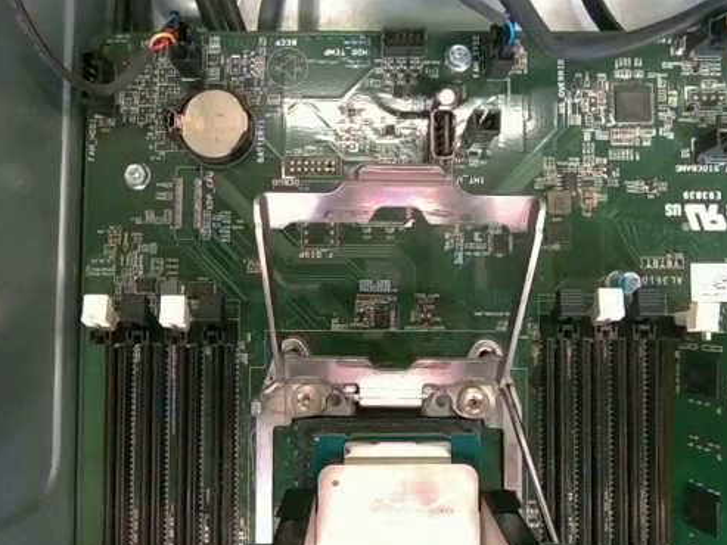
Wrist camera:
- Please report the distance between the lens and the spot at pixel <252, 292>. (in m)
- approx. 0.170 meters
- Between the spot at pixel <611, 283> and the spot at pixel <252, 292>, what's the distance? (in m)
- approx. 0.104 meters
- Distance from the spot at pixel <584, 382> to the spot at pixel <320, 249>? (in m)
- approx. 0.084 meters
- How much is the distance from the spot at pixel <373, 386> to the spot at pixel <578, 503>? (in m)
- approx. 0.067 meters
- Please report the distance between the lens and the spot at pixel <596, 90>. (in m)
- approx. 0.173 meters
